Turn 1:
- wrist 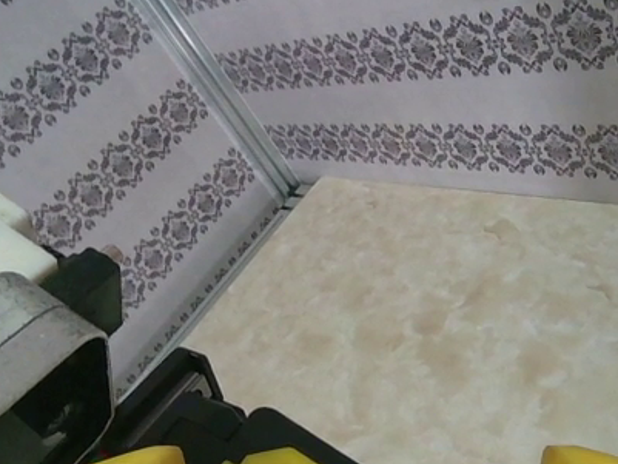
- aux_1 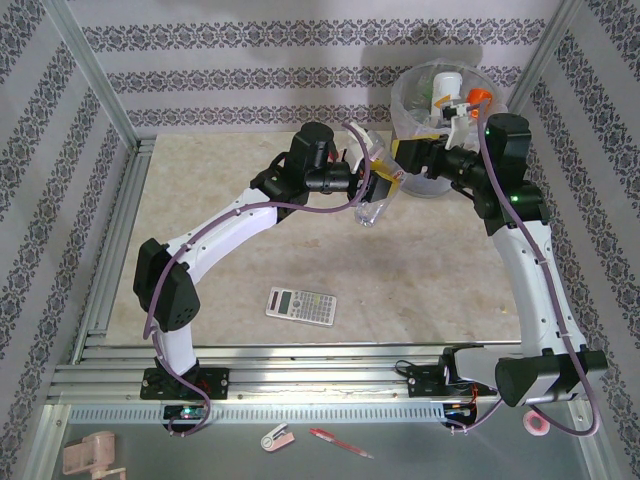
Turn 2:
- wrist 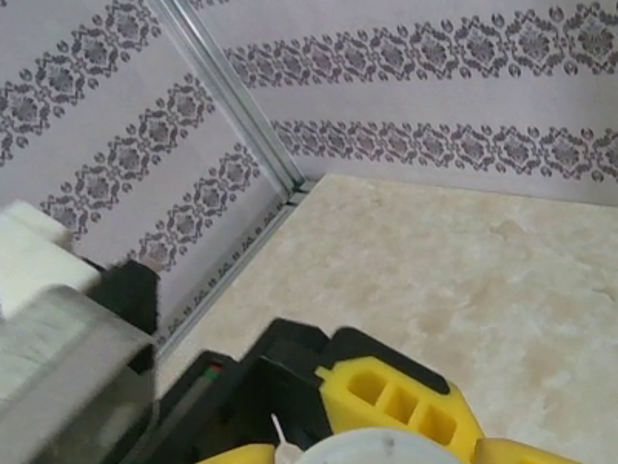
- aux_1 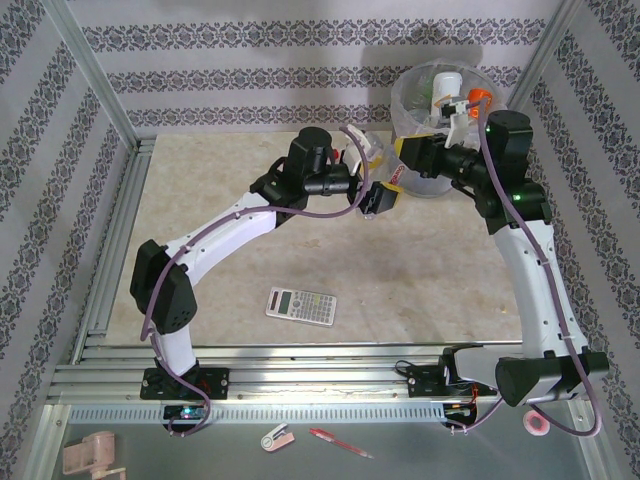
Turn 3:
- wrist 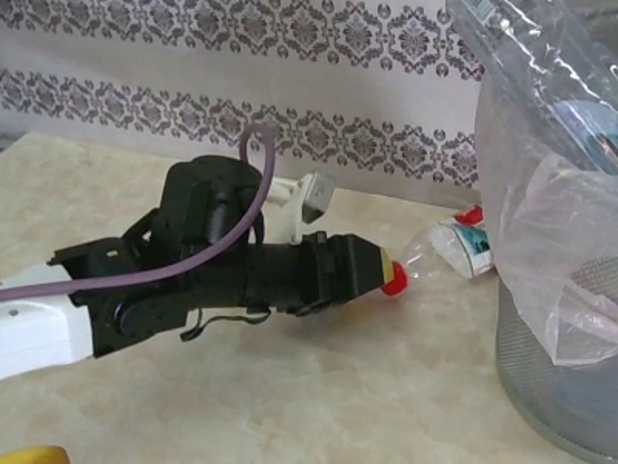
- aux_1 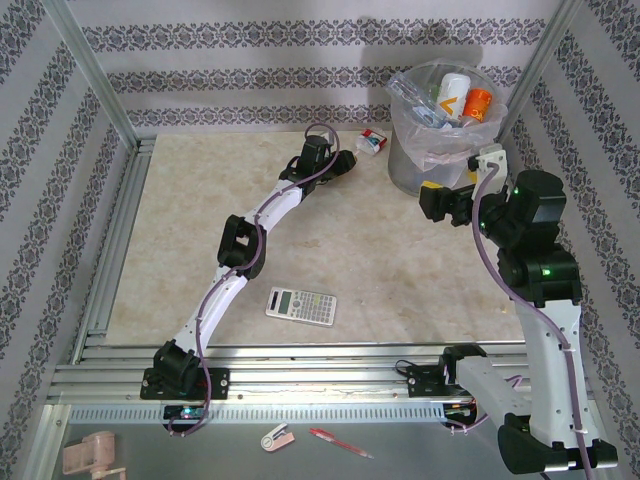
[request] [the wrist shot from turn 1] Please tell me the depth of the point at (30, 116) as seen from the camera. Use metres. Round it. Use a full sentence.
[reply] The estimated depth of the point at (30, 116) from the camera is 0.79m.
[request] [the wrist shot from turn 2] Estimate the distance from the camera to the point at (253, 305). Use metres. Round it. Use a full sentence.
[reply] The point at (253, 305) has a depth from the camera of 0.83m.
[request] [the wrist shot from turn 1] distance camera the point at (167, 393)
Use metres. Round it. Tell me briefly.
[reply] The camera is separated from the point at (167, 393) by 0.18m.
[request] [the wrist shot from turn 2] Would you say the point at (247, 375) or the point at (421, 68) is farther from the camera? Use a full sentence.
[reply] Of the point at (247, 375) and the point at (421, 68), the camera is farther from the point at (421, 68).
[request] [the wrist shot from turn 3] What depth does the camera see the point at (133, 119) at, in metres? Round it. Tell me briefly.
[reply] The point at (133, 119) lies at roughly 0.85m from the camera.
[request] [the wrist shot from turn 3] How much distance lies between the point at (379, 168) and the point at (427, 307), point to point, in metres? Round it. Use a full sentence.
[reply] Between the point at (379, 168) and the point at (427, 307), the distance is 0.19m.
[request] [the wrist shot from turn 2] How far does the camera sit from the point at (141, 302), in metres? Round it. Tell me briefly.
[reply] The point at (141, 302) appears at a camera distance of 0.14m.
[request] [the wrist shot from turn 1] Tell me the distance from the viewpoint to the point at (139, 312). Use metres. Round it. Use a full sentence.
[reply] The distance from the camera to the point at (139, 312) is 0.92m.
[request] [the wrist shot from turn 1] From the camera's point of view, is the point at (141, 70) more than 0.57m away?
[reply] Yes.
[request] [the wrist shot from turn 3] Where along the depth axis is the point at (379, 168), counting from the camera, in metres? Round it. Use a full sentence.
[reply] As far as I can tell, the point at (379, 168) is 0.72m from the camera.
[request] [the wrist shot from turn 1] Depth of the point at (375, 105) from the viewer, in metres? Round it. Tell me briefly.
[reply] The point at (375, 105) sits 0.76m from the camera.
